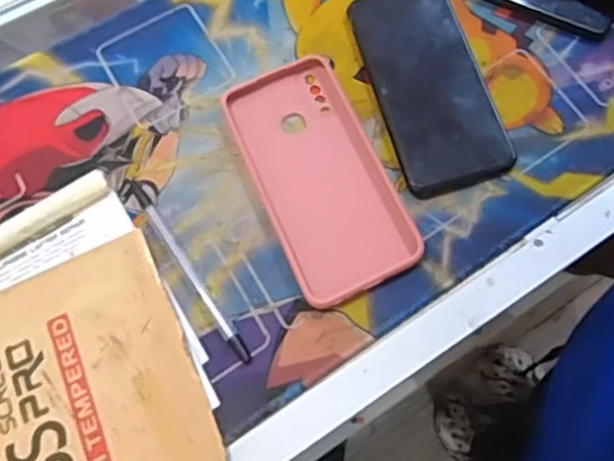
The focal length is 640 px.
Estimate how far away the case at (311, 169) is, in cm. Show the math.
Edge pixels: (273, 71), (371, 289)
Real span ≈ 15.9 cm
Span in pixels = sqrt((371 - 273)^2 + (289 - 71)^2) = 239 px
Distance = focal length * real span / span in pixels = 640 * 15.9 / 239 = 42.6 cm
